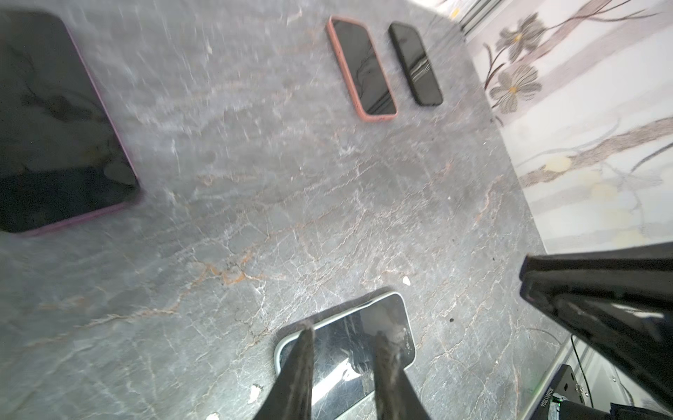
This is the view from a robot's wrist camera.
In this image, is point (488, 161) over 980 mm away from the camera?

no

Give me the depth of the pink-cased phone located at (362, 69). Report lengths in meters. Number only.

0.337

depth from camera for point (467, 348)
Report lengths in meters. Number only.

0.316

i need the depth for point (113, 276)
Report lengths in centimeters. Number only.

16.2

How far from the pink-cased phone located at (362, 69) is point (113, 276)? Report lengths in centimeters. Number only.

34.3

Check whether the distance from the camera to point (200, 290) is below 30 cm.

yes

